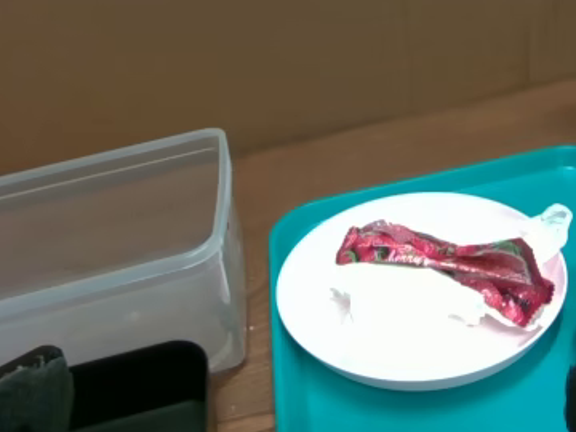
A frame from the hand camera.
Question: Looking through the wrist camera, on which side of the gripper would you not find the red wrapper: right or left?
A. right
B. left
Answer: B. left

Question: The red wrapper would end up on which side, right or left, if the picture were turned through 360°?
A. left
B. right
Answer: B. right

